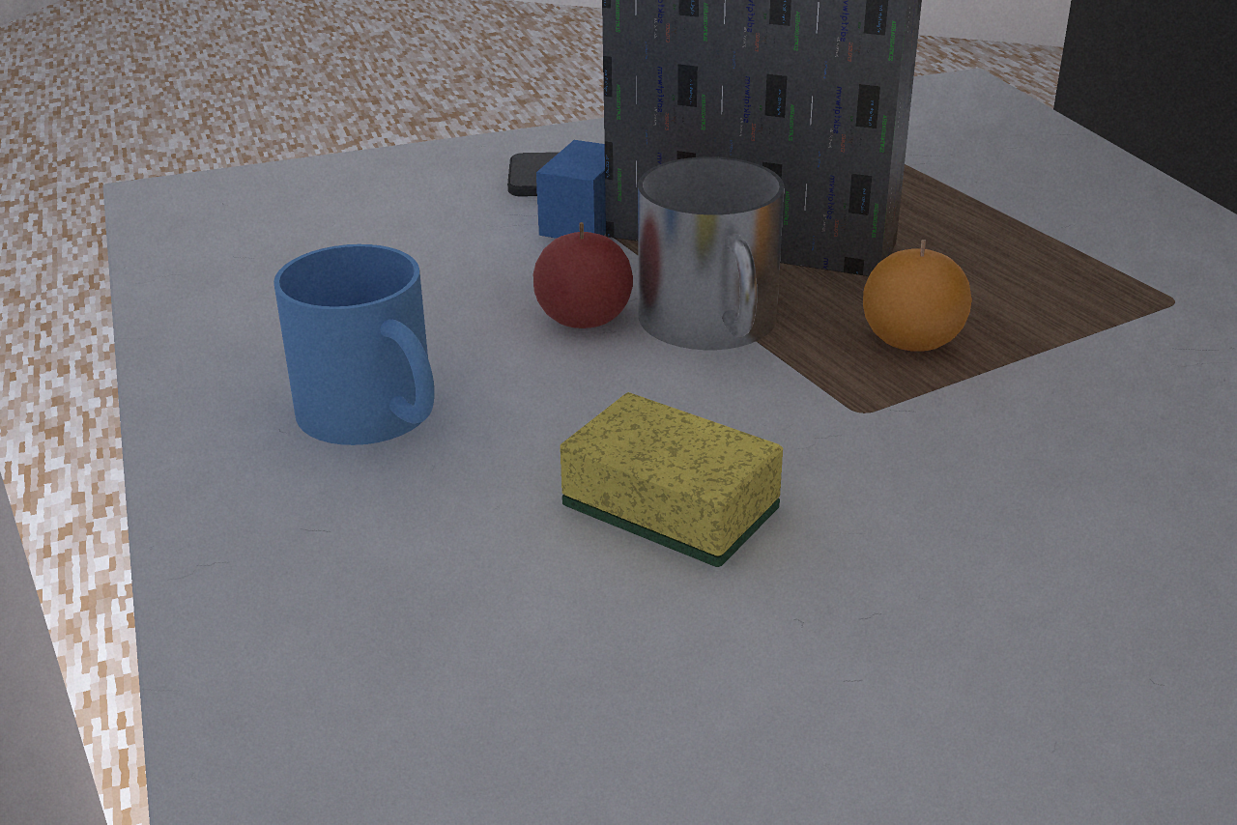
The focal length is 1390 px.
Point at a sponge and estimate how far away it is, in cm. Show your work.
Location: (672, 477)
Edges: (564, 441), (771, 514)
Apparent size = sqrt((771 - 564)^2 + (514 - 441)^2) = 219 px
Real size ≈ 11.1 cm
Distance = focal length * real size / apparent size = 1390 * 11.1 / 219 = 70.5 cm
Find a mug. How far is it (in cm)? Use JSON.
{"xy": [709, 251], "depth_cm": 82.3}
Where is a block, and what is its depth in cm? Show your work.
Location: (572, 190)
Edges: (537, 189), (604, 188)
Apparent size = sqrt((604 - 537)^2 + (189 - 188)^2) = 67 px
Real size ≈ 4.8 cm
Distance = focal length * real size / apparent size = 1390 * 4.8 / 67 = 99.6 cm
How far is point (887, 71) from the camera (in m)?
0.865
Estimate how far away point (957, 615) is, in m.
0.648
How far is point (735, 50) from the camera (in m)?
0.893
